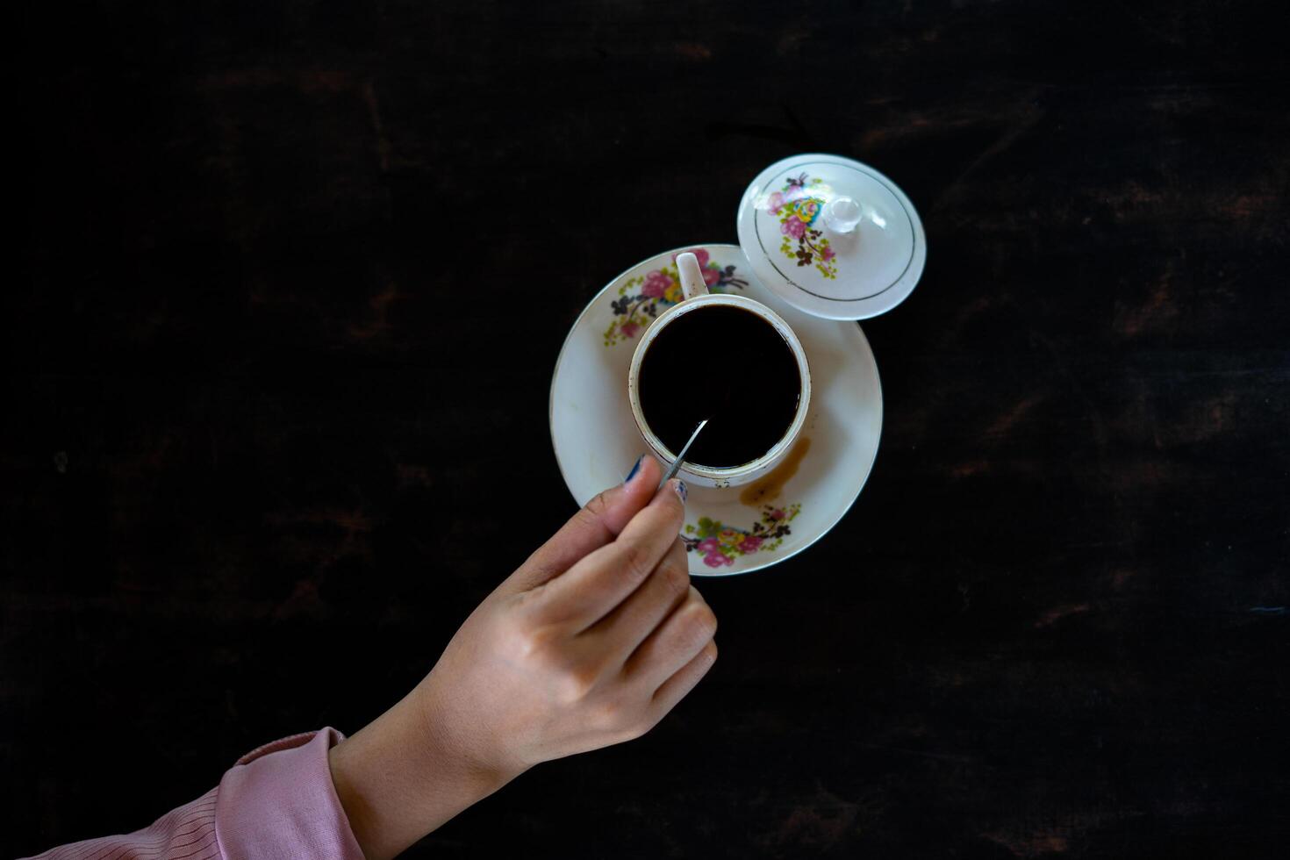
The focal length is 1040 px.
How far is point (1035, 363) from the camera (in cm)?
47.7
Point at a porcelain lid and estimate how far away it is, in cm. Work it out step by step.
Position in the image: (832, 236)
Opposite edges: (743, 195), (917, 277)
Apparent size = √((917 - 743)² + (277 - 195)²) = 192 px
Physical size ≈ 8.2 cm
Distance = focal length × physical size / apparent size = 1040 × 8.2 / 192 = 44.4 cm
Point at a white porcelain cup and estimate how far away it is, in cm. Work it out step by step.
Position in the image: (694, 305)
Opposite edges: (686, 252), (738, 483)
Apparent size = √((738 - 686)² + (483 - 252)²) = 237 px
Physical size ≈ 9.8 cm
Distance = focal length × physical size / apparent size = 1040 × 9.8 / 237 = 43.0 cm
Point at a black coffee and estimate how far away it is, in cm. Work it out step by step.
Position in the image: (720, 386)
Opposite edges: (653, 340), (787, 430)
Apparent size = √((787 - 653)² + (430 - 340)²) = 161 px
Physical size ≈ 6.8 cm
Distance = focal length × physical size / apparent size = 1040 × 6.8 / 161 = 43.9 cm
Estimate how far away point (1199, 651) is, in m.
0.470
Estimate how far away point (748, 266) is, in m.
0.459
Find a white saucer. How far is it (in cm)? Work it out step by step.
Position in the image: (713, 511)
Opposite edges: (564, 343), (863, 485)
Apparent size = √((863 - 564)² + (485 - 343)²) = 331 px
Physical size ≈ 14.4 cm
Distance = focal length × physical size / apparent size = 1040 × 14.4 / 331 = 45.2 cm
